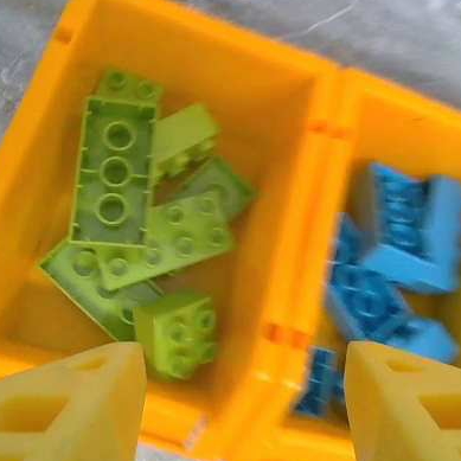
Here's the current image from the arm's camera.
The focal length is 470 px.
Q1. Does nudging the lime green plastic brick at (70, 264) on its left side, as the camera sees it, move it closer or farther, relative to the small lime-green plastic brick at (175, 324)?
A1. Closer

Q2. If I put my fingers on the right side of the small lime-green plastic brick at (175, 324), from the camera's view, are they between the small lime-green plastic brick at (175, 324) and the lime green plastic brick at (70, 264)?
A2. No

